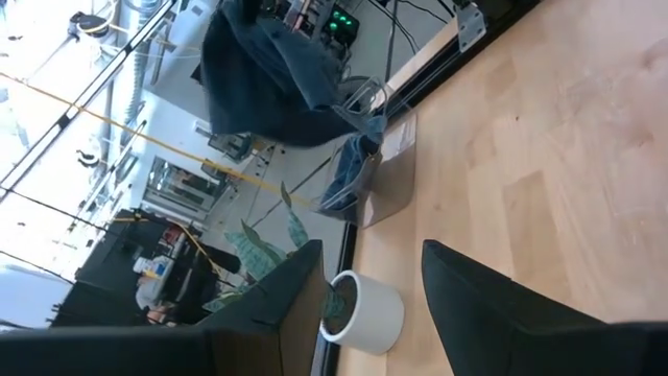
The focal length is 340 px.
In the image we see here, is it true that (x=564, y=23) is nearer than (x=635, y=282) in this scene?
No

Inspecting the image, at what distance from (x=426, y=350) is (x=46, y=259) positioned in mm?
3946

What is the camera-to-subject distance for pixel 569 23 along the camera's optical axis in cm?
42.3

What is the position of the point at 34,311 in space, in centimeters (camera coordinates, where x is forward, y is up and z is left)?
(283.9, -101.6, 255.9)

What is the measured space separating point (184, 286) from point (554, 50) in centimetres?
285.8

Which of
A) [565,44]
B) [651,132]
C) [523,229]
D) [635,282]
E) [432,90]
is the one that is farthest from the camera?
[432,90]

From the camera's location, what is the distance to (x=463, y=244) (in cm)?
40.8

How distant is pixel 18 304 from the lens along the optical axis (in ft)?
9.23

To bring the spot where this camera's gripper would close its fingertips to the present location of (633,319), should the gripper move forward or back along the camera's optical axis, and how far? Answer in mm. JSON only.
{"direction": "forward", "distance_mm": 133}

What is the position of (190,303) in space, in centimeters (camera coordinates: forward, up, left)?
(271.9, -90.1, 118.2)

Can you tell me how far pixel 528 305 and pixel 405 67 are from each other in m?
0.80

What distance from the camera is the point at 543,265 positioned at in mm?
315

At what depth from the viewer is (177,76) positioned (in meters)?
4.77

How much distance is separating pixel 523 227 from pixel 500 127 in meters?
0.15

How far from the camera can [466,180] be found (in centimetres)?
45.6

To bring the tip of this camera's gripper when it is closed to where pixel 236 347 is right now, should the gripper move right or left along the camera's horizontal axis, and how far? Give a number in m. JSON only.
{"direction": "left", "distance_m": 0.023}

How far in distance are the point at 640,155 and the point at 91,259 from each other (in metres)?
2.94

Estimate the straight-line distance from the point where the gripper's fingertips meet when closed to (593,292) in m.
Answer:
0.26

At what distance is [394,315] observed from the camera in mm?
430

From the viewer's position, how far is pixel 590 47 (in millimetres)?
379

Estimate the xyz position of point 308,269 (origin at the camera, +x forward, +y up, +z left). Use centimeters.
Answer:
(8.2, -1.9, 0.7)

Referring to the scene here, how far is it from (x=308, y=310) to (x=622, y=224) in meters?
0.31

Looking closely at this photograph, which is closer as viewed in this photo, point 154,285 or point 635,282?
point 635,282

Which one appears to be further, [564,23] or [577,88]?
[564,23]

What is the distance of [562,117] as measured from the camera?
370 mm

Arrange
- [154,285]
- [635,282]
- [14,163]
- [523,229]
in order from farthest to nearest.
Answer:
[14,163] → [154,285] → [523,229] → [635,282]

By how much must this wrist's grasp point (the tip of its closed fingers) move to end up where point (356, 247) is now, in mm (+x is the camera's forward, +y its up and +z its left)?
(510, -82, -26)
